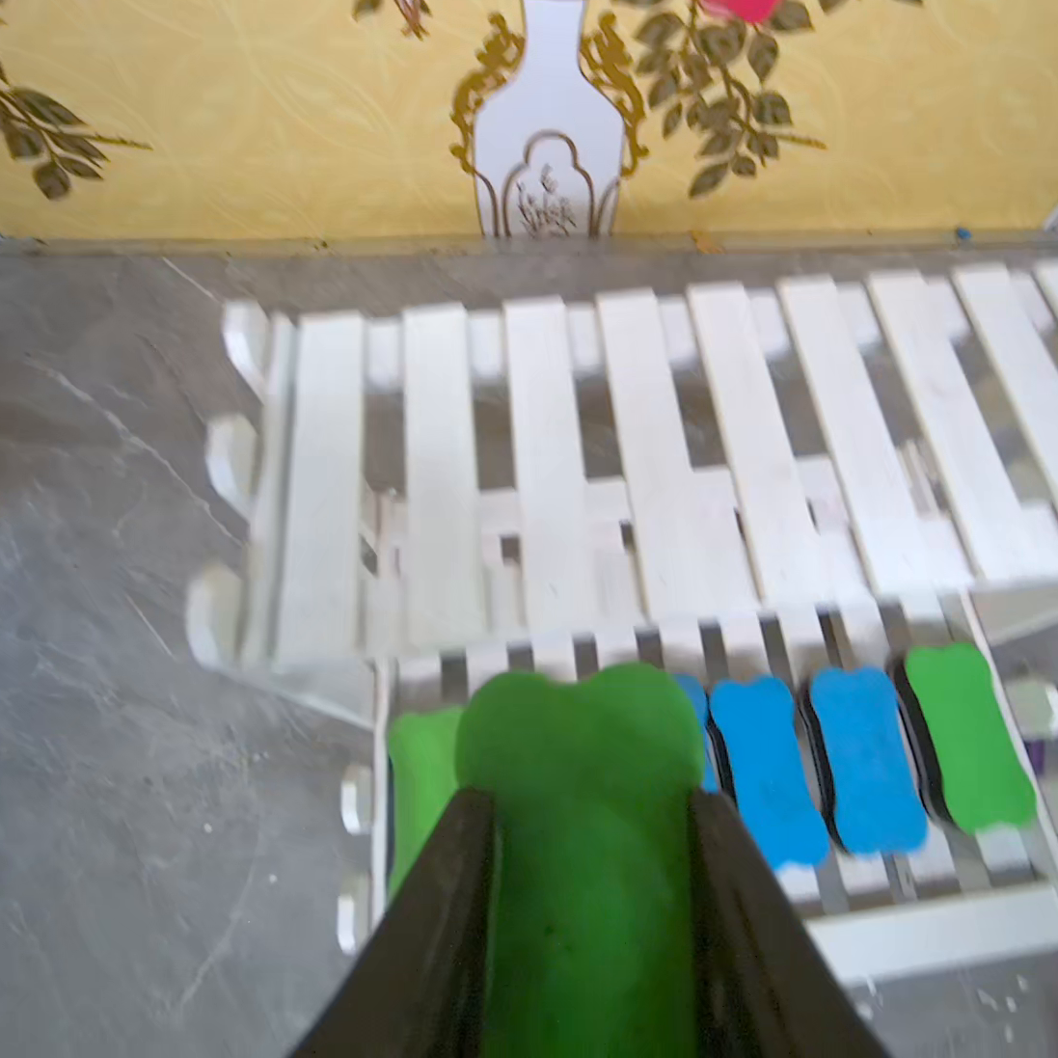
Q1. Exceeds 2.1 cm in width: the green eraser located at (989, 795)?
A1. Yes

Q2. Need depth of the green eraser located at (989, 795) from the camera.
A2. 0.272 m

